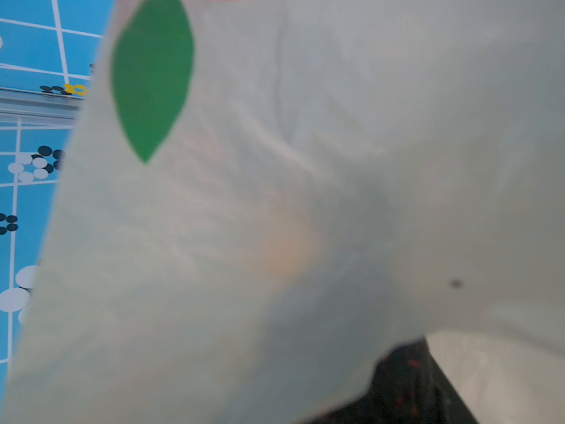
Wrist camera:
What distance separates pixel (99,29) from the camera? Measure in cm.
About 41 cm
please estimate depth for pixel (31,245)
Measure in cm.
About 55 cm
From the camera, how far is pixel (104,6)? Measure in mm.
About 376 mm
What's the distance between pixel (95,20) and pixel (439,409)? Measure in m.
About 0.51 m
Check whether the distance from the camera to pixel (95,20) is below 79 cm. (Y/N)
Y
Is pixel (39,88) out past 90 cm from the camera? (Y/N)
N
